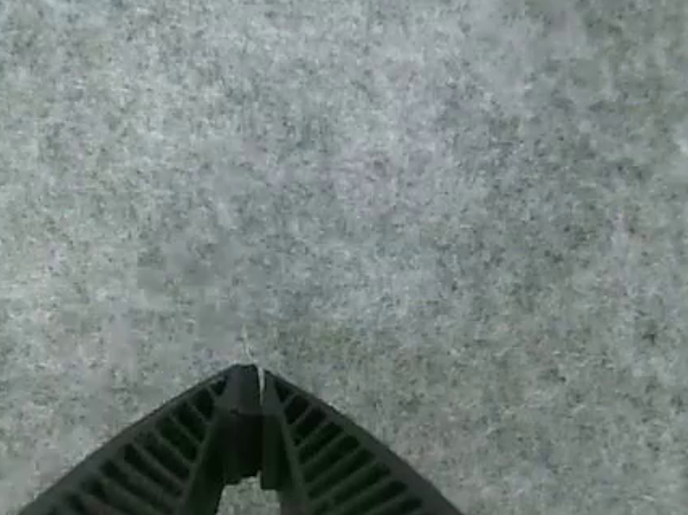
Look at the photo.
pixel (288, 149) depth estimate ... 154 mm
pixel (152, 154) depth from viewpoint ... 152 mm
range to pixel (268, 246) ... 151 mm
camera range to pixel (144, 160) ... 152 mm
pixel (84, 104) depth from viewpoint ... 152 mm
